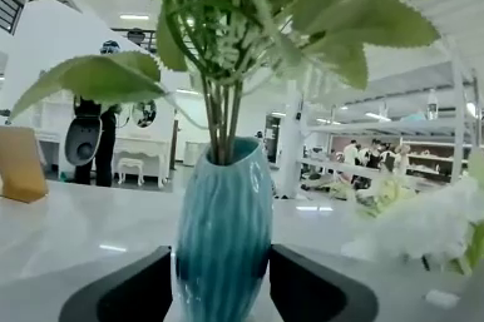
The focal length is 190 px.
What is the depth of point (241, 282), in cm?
8.3
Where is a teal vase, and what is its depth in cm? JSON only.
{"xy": [221, 216], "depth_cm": 8.4}
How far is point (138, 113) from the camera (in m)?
3.124
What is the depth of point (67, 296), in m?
0.095
